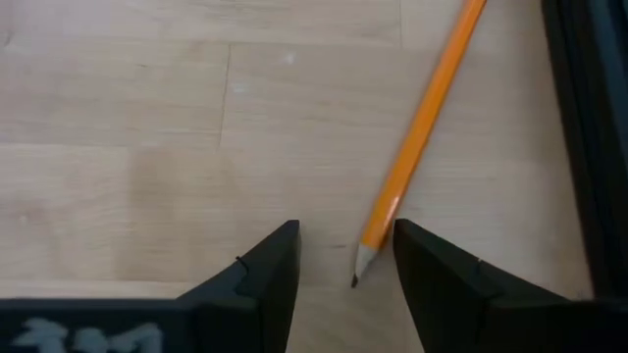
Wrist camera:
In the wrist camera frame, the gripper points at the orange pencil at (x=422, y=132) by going up.
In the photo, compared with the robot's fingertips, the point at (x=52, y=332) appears lower.
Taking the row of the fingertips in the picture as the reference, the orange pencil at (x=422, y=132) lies above it.
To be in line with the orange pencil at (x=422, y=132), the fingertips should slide 3 centimetres to the right.
